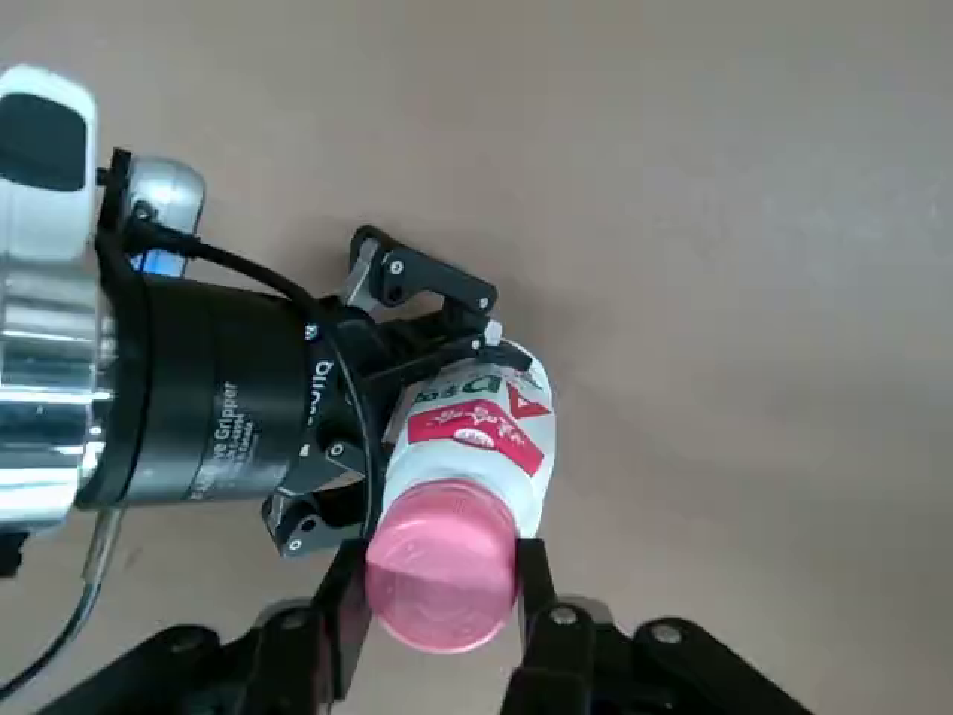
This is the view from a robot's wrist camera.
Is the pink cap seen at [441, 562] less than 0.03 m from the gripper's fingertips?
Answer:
yes
